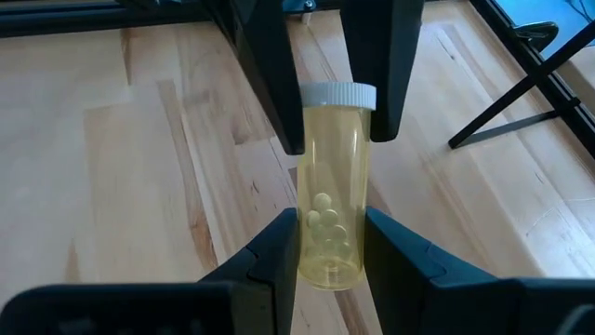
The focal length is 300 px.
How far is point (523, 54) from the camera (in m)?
0.455
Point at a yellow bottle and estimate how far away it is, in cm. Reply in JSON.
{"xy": [332, 186], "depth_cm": 9.5}
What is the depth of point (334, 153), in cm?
9.4
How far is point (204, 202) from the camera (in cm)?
27.5
